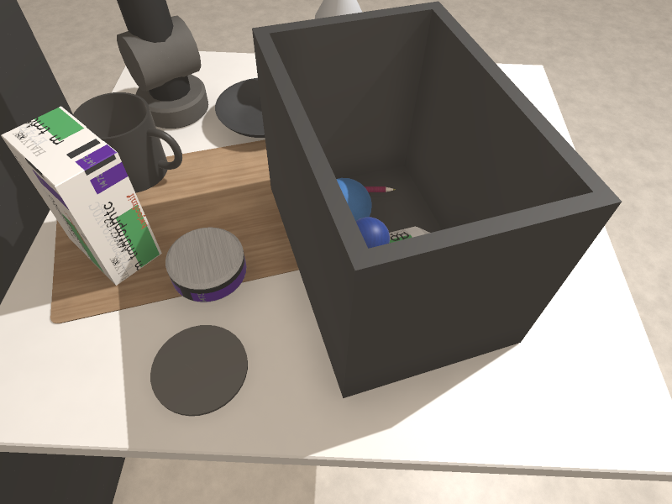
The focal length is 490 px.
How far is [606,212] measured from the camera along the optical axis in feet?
1.142

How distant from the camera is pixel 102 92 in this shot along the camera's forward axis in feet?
7.386

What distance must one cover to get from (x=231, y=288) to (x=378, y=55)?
0.299m

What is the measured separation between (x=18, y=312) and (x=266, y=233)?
28.4cm

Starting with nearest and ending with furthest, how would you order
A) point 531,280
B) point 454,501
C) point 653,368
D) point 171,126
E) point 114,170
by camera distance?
point 531,280, point 114,170, point 653,368, point 171,126, point 454,501

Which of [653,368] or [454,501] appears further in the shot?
[454,501]

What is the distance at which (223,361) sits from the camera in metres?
0.496

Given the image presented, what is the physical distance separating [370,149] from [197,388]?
356 millimetres

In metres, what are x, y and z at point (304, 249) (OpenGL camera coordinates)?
(-0.032, 0.002, -0.488)

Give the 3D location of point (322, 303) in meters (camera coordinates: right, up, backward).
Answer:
(-0.013, -0.049, -0.462)

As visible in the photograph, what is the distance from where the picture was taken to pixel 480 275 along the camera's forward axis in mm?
362

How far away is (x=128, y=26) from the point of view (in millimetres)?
625

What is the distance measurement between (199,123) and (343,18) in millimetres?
323

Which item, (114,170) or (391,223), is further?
(391,223)

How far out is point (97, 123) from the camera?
63.0 cm

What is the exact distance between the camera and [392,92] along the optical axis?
1.872 ft

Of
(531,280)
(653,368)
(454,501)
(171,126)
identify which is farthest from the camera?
(454,501)

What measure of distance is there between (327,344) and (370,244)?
0.114 metres

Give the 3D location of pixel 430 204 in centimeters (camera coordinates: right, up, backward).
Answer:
(12.1, 6.1, -62.2)

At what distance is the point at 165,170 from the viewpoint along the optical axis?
658 mm

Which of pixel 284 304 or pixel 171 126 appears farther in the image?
pixel 171 126

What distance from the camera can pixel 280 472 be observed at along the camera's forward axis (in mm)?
1284

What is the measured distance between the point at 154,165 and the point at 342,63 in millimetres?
279
